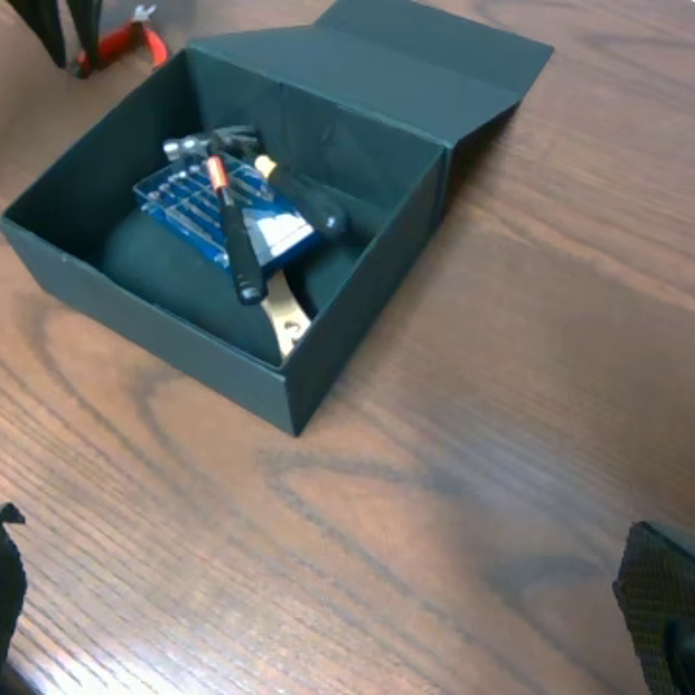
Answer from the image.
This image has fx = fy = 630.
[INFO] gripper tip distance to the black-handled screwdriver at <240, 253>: 10.9in
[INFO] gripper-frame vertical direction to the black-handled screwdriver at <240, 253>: down
